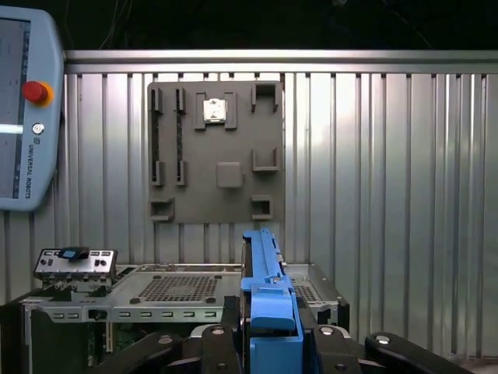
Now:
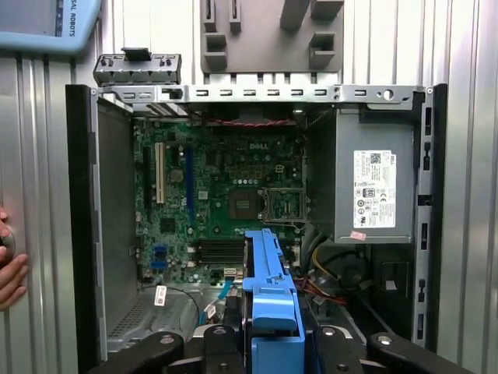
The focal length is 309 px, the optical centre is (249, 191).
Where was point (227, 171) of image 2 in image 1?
hidden
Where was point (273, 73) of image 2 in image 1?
[218, 223]
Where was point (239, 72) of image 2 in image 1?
[186, 223]
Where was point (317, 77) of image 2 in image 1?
[259, 227]
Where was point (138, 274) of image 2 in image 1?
out of view
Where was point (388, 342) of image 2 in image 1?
on the gripper
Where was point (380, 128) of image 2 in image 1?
hidden
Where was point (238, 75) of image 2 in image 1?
[186, 226]
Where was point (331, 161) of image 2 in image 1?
hidden
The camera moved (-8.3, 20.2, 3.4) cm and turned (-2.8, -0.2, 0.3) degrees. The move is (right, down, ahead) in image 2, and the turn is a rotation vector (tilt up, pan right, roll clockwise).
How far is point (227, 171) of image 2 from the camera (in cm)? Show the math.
In image 1: hidden, so can't triangulate
Depth by eye ≈ 44.5 cm
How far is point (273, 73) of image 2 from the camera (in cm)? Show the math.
In image 1: (218, 223)
Lens distortion: small
With the camera's turn undone = (218, 223) rotated by (2.8, 0.2, -0.3) degrees = (219, 208)
Parallax in y = 208 - 73 = 135 px
Pixels from centre = 208 - 191 = 17 px
Depth = (focal length * move down - pixels from centre * move ahead) / parallax = (309 * 20.2 - 17 * 3.4) / 135 = (6241.8 - 57.8) / 135 = 6184 / 135 = 45.8 cm
